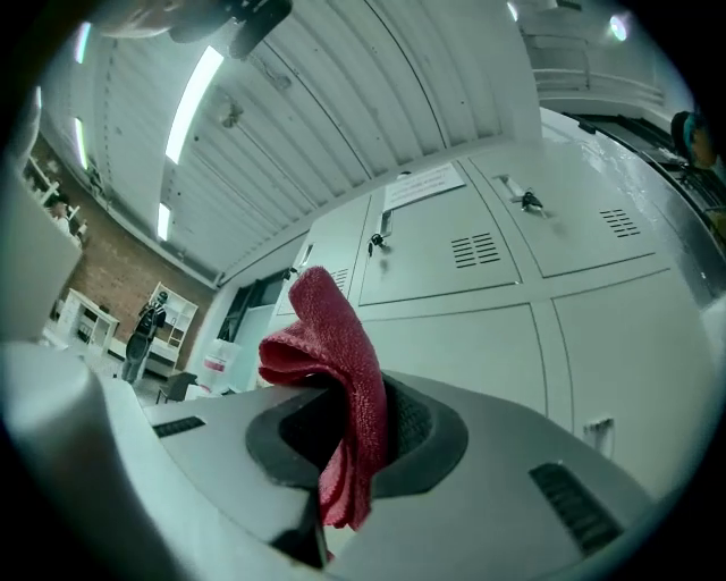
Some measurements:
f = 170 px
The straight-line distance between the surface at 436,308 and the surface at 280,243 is 2369 millimeters.
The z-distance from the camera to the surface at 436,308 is 233 millimeters.
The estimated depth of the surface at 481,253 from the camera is 234 millimeters.
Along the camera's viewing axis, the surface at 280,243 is 2162 millimeters out.
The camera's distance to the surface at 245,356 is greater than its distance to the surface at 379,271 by 1683 millimeters.
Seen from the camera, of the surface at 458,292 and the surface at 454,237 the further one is the surface at 454,237.
